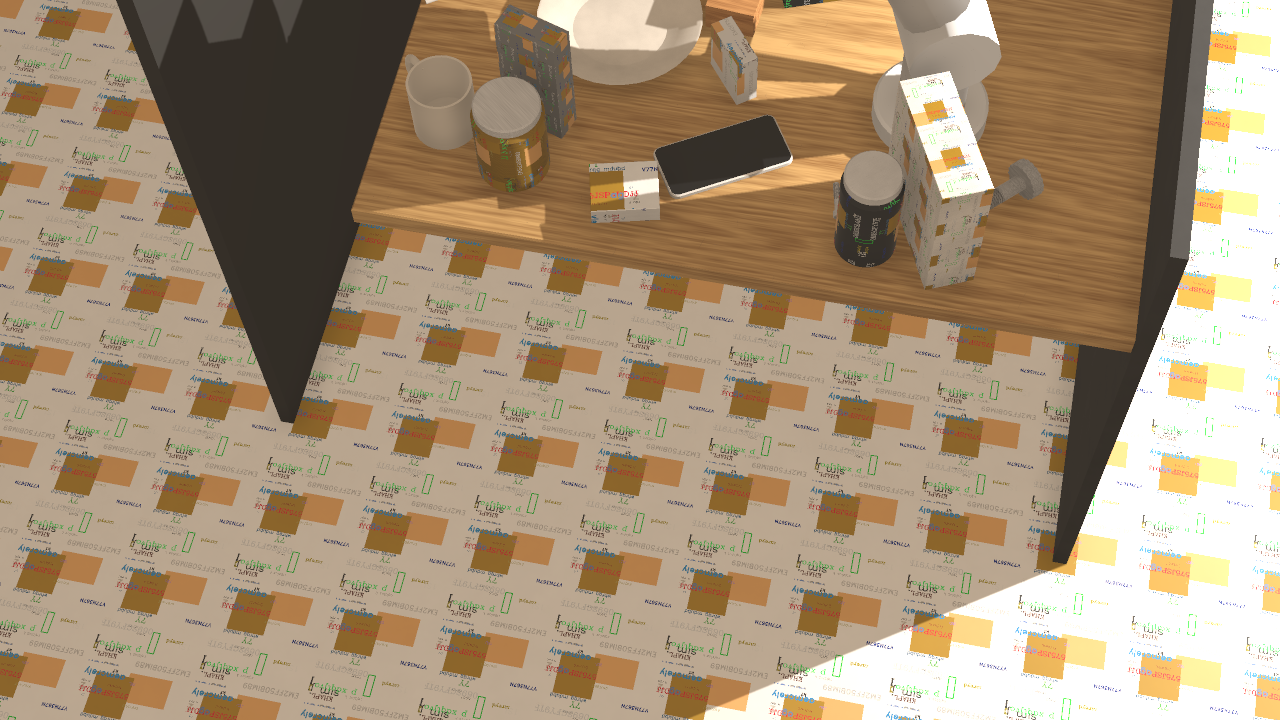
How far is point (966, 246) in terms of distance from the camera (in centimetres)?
231.5

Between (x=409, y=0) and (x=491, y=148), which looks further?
(x=409, y=0)

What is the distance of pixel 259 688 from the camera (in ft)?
9.240

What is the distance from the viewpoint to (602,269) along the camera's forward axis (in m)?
3.133

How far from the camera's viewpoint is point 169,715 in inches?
110.25

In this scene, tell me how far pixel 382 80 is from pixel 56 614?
951 millimetres

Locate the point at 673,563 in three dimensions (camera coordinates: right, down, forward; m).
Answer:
(0.048, 0.290, 2.892)

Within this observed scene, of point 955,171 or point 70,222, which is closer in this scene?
point 955,171

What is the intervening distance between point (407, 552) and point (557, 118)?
76.0 cm

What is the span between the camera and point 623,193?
7.964 feet

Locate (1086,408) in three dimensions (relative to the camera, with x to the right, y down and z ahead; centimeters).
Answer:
(61.0, 6.6, 277.3)

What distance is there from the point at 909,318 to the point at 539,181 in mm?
828

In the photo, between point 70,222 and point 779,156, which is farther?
point 70,222

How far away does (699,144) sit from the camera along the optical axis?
2.481 m

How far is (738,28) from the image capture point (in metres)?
2.475

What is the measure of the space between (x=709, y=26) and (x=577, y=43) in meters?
0.169

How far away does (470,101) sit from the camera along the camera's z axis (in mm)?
2450
